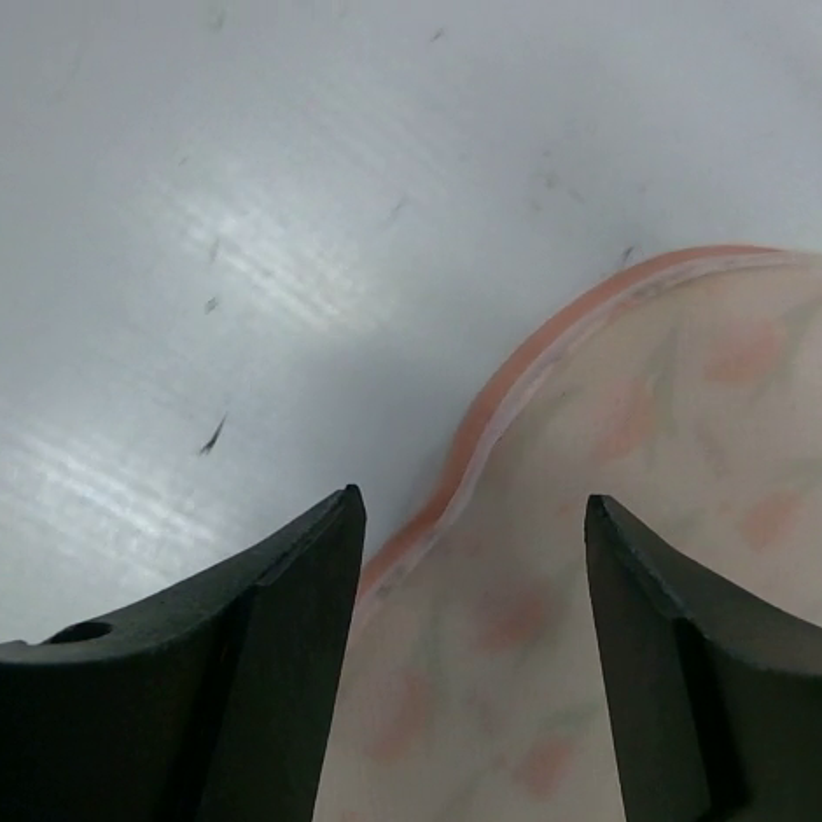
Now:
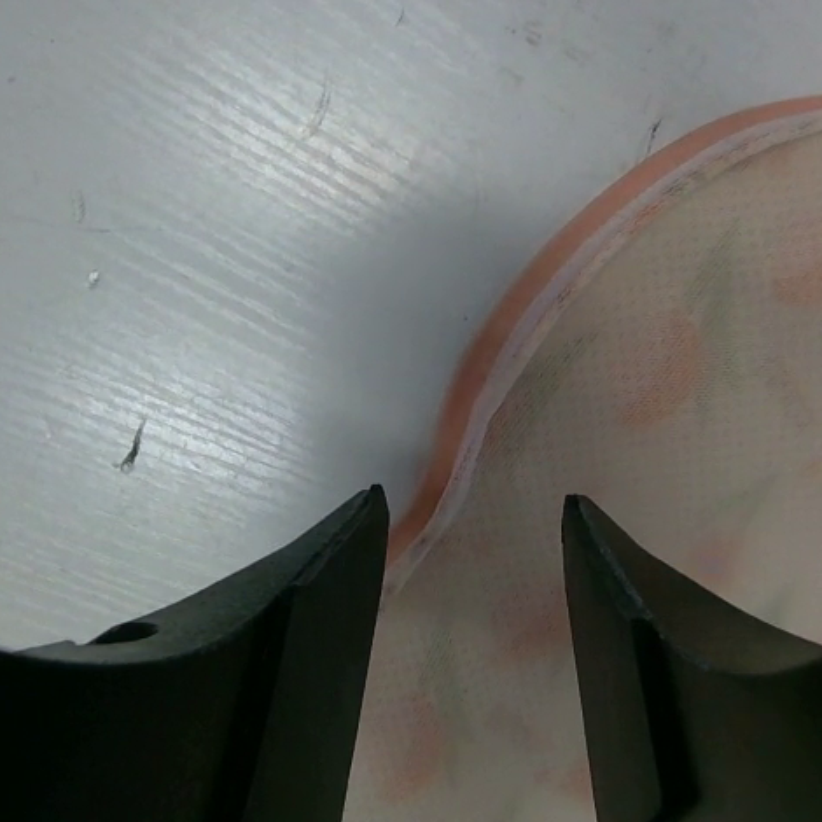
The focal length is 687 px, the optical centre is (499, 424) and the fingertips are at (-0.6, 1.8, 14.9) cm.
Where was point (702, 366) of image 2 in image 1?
[651, 421]
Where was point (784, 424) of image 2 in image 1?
[707, 471]
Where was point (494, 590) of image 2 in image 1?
[475, 591]
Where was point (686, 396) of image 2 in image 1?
[638, 442]
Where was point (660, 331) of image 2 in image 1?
[623, 392]
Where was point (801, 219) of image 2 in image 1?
[724, 325]
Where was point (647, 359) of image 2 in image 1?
[613, 412]
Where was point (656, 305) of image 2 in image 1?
[621, 373]
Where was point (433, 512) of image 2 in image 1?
[443, 511]
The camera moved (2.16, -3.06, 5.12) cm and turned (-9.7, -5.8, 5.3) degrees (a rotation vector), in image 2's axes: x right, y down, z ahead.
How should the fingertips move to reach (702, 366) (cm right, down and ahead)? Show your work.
Match in image 1: (651, 421)
Lens distortion: small
Corrected for the turn = (651, 421) rotated by (9.7, 5.8, -5.3) degrees = (723, 284)
Disparity in y = 284 − 366 = -82 px
Pixels from centre = 284 − 424 = -140 px
Depth = (focal length × move down − pixels from centre × move ahead) / disparity = (687 × (-3.06) − (-140) × 5.12) / (-82) = (-2102.22 − (-716.8)) / (-82) = -1385.42 / (-82) = 16.9 cm
Right of the camera = (x − centre x) × depth / focal length = (702 − 499) × 16.9 / 687 = 5.0 cm
Down from the camera = (y − centre y) × depth / focal length = (366 − 424) × 16.9 / 687 = -1.4 cm
From the fingertips = (right, down, depth) − fingertips = (5.0, -1.4, 16.9) − (-0.6, 1.8, 14.9) = (5.6, -3.2, 2.0) cm
Would the fingertips close on that exact spot? no
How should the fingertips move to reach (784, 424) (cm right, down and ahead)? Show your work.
Match in image 1: (707, 471)
Lens distortion: small
Corrected for the turn = (707, 471) rotated by (9.7, 5.8, -5.3) degrees = (785, 330)
Disparity in y = 330 − 424 = -94 px
Pixels from centre = 330 − 424 = -94 px
Depth = (focal length × move down − pixels from centre × move ahead) / disparity = (687 × (-3.06) − (-94) × 5.12) / (-94) = (-2102.22 − (-481.28)) / (-94) = -1620.94 / (-94) = 17.2 cm
Right of the camera = (x − centre x) × depth / focal length = (784 − 499) × 17.2 / 687 = 7.1 cm
Down from the camera = (y − centre y) × depth / focal length = (424 − 424) × 17.2 / 687 = 0.0 cm
From the fingertips = (right, down, depth) − fingertips = (7.1, 0.0, 17.2) − (-0.6, 1.8, 14.9) = (7.7, -1.8, 2.3) cm
Would the fingertips close on that exact spot? no
